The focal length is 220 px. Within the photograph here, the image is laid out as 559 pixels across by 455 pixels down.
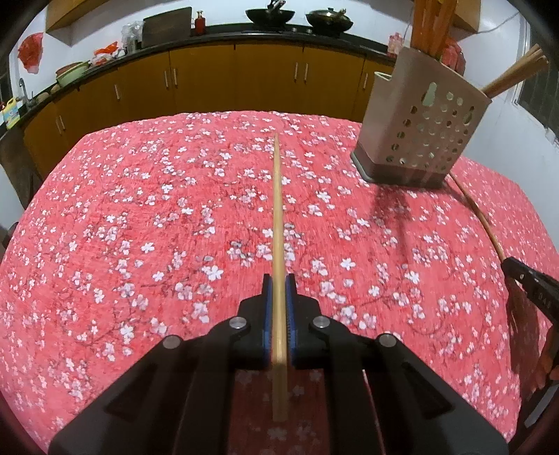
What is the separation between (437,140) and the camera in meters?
0.163

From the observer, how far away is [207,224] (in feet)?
0.513

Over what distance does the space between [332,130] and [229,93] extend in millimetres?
1095

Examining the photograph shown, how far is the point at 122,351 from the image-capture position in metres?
0.090

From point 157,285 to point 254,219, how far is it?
86 mm

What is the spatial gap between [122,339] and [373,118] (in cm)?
27.4

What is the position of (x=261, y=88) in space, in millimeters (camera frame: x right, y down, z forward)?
(-99, -819, 1066)

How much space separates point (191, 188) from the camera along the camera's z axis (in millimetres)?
180

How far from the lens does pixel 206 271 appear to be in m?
0.132

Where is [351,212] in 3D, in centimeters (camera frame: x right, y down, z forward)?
(6.3, -1.4, 17.9)

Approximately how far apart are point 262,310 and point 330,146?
0.220 m

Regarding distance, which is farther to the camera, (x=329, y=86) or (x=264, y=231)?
(x=329, y=86)

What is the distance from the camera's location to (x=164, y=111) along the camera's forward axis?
1077mm

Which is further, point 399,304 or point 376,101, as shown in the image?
point 376,101

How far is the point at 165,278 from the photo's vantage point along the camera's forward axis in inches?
4.95

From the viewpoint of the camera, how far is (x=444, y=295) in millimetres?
130

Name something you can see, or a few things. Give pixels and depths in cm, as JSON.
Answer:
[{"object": "bamboo chopstick", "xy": [277, 217], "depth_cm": 14.6}, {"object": "perforated utensil holder", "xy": [422, 132], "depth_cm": 15.8}, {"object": "red flowered tablecloth", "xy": [140, 217], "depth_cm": 15.5}]

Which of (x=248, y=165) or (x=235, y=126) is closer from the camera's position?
(x=248, y=165)
